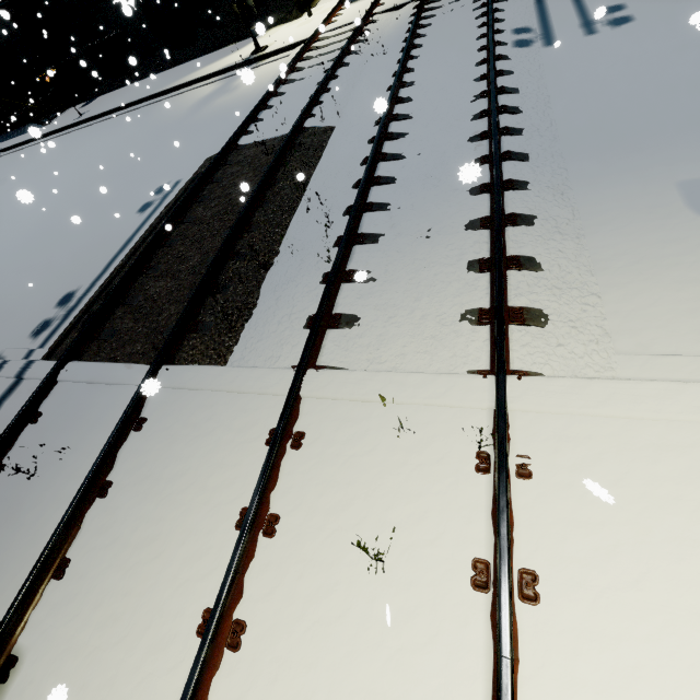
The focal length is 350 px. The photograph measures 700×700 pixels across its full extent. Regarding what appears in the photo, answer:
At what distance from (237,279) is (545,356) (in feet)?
13.9

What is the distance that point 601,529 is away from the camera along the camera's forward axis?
245 cm

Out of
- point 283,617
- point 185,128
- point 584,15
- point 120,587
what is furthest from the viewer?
point 185,128

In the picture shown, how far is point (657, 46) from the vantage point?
6.32 m

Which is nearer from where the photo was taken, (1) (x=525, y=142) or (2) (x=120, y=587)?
(2) (x=120, y=587)

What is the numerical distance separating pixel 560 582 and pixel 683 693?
27.2 inches

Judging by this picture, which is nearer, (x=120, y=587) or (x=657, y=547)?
(x=657, y=547)

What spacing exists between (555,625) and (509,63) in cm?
959

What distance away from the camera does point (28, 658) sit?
3143 mm

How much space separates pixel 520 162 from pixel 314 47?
11.8m

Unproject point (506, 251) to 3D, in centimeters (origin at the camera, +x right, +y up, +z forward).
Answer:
(193, 122, 430)

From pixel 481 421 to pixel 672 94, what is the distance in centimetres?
637

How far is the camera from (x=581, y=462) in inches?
107

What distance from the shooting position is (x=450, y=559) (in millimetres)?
2619

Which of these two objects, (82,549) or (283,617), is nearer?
(283,617)

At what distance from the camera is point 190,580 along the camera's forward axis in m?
3.11

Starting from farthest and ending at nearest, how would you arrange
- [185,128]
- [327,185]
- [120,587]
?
[185,128]
[327,185]
[120,587]

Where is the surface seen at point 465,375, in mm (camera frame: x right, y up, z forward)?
(1124, -250, 3410)

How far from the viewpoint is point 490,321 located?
3725 millimetres

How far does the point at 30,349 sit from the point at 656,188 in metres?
10.5

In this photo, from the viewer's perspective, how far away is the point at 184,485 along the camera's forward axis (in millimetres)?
3699

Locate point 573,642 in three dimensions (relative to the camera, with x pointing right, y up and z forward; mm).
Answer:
(1392, -1820, 2178)

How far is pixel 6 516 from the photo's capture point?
422 cm
